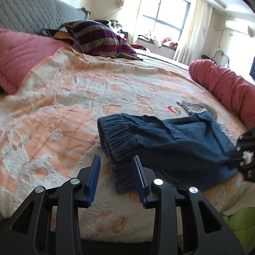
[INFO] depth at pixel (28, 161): 12.7cm
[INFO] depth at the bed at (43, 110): 23.0cm
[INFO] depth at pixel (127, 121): 17.6cm
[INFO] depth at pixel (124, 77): 49.2cm
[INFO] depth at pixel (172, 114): 36.0cm
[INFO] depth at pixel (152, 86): 49.2cm
